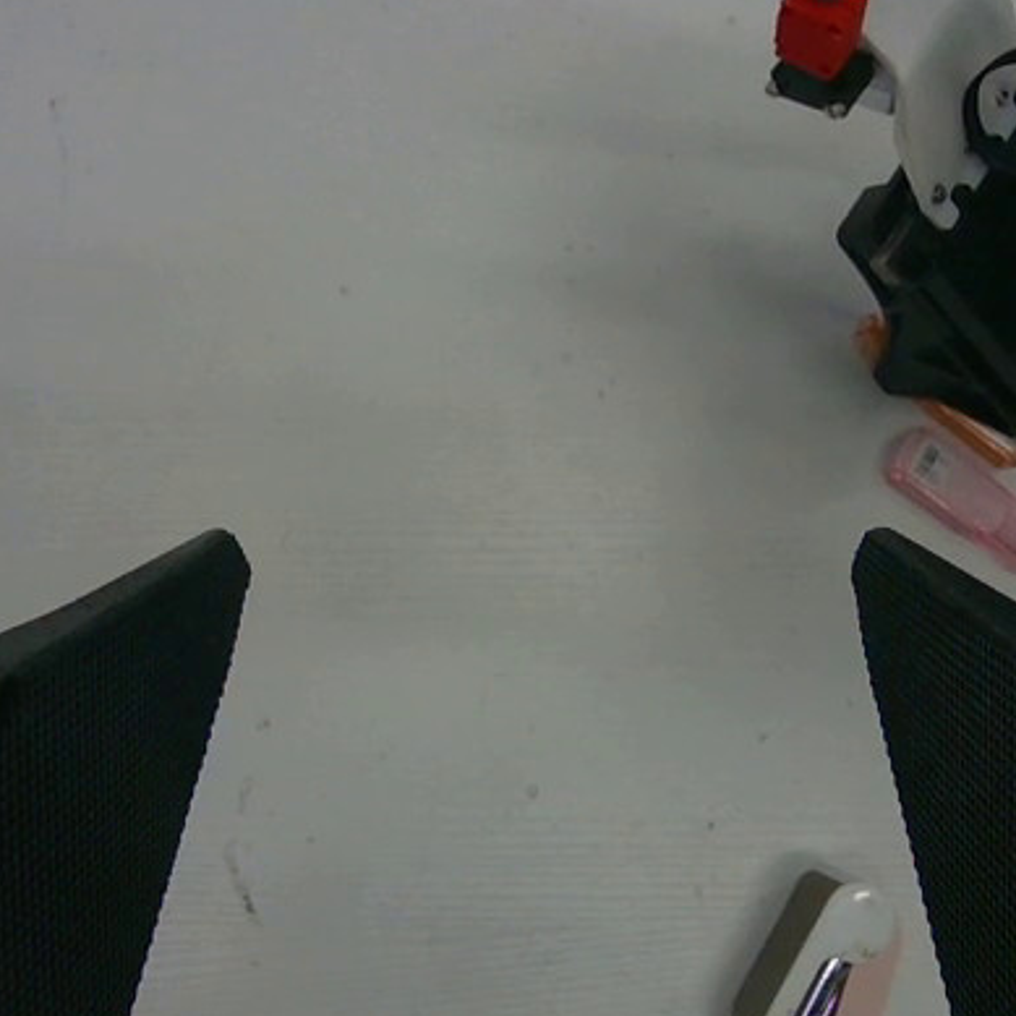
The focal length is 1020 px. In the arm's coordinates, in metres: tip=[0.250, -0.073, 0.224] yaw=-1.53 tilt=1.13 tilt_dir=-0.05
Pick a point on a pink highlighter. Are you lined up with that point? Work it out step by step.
Pink highlighter: at (938, 476)
Where the gripper would land if lowered vertically: (438, 671)
Error right in the image ~ 0.188 m
Error up in the image ~ 0.075 m
Image right, in the arm's axes = (cos(yaw), sin(yaw)) = (cos(-1.53), sin(-1.53)) = (0.041, -0.999)
Image up, in the arm's axes = (-sin(yaw), cos(yaw)) = (0.999, 0.041)
Move = error right * image right + error up * image up = 0.188 * (0.041, -0.999) + 0.075 * (0.999, 0.041) = (0.083, -0.185) m
New position = tip + move = (0.250, -0.073) + (0.083, -0.185) = (0.333, -0.258) m
Distance to move = sqrt(0.083**2 + (-0.185)**2) = 0.203 m
Lined up (within 0.02 m)? 0.203 >= 0.02, so no
